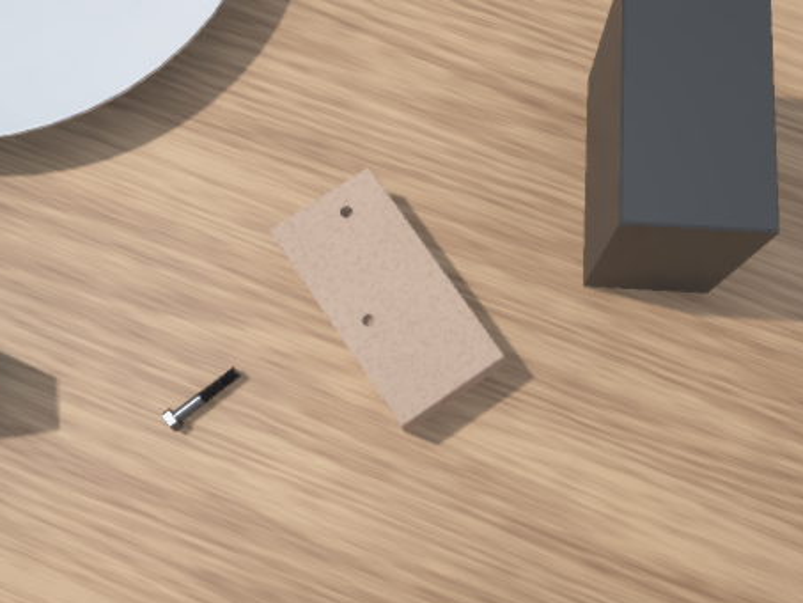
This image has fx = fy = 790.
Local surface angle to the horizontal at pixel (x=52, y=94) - 23 deg
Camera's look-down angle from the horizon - 75 deg
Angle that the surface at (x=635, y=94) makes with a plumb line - 90 deg
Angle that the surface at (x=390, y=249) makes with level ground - 0 deg
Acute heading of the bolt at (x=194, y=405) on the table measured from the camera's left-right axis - 38 deg
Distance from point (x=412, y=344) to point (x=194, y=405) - 3 inches
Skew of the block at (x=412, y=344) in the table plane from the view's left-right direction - 56 deg
